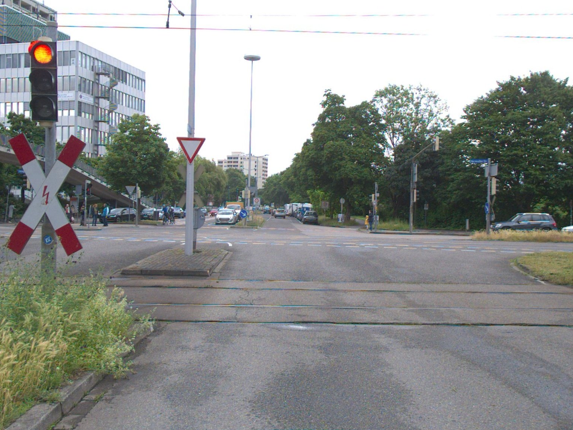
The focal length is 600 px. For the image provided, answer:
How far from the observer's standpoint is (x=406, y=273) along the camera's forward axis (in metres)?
14.5

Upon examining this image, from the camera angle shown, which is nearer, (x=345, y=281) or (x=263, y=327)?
(x=263, y=327)

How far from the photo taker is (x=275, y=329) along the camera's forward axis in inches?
301

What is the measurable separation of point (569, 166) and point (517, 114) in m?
9.53

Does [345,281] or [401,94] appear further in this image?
[401,94]

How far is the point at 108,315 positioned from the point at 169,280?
651 centimetres

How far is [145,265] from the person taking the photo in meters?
14.2

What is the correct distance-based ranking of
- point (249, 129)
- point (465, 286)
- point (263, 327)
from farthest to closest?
point (249, 129)
point (465, 286)
point (263, 327)

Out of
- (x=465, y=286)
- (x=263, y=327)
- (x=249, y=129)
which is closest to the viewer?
(x=263, y=327)

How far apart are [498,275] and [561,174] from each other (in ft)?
136

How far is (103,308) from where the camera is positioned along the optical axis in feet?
22.7

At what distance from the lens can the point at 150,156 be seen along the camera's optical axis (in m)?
49.9

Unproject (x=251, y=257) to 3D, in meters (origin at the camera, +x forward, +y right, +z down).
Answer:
(17.32, -1.01, 1.18)

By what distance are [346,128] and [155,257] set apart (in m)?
52.1

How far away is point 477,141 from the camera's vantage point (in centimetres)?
5338

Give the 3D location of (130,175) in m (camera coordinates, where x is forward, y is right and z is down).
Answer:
(50.27, -13.15, -3.16)

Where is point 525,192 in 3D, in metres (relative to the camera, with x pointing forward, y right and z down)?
(53.39, 20.99, -1.90)

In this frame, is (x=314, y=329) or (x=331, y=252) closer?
(x=314, y=329)

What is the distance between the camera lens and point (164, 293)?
10611 millimetres

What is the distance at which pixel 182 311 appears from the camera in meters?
8.92

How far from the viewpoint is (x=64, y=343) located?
492 cm

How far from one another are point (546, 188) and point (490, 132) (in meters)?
7.32

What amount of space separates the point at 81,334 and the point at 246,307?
4.42 metres
